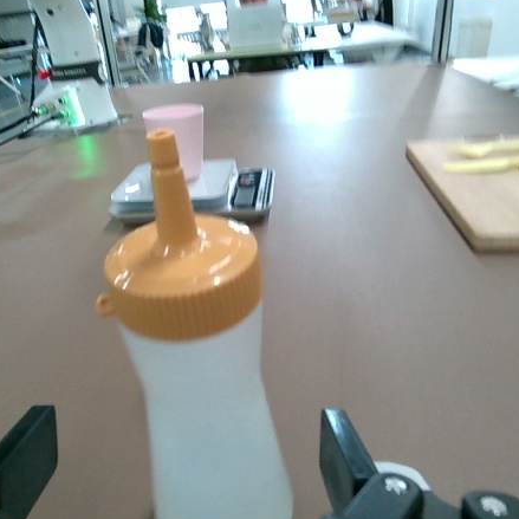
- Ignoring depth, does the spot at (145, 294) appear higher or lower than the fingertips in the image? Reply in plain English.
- The spot at (145, 294) is higher in the image.
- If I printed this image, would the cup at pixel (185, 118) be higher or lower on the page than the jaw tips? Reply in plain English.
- The cup at pixel (185, 118) is higher in the image.
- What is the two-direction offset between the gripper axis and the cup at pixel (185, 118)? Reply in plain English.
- 3.0 cm to the left and 17.1 cm up should do it.
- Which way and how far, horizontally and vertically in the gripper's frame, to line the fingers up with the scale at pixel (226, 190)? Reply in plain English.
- To line the gripper up with the scale at pixel (226, 190) in its own frame, it should move 1.9 cm to the right and 8.7 cm up.
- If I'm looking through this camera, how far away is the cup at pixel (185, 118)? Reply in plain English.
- Looks like 53.8 cm.
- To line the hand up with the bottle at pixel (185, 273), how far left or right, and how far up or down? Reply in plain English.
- Just 0.1 cm to the left and 5.6 cm up.
